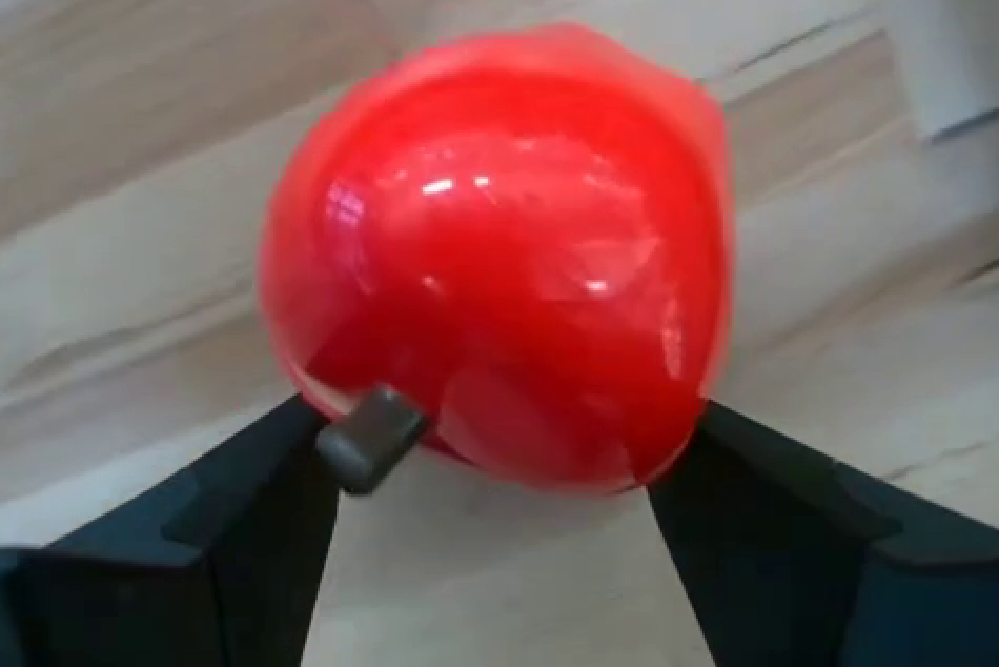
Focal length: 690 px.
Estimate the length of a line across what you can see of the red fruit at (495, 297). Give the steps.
Physical size ≈ 5.3 cm
Opposite edges: (495, 34), (495, 474)
Apparent size = 474 − 34 = 440 px
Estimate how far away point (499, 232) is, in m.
0.070
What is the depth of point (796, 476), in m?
0.071
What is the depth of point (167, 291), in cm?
12.2
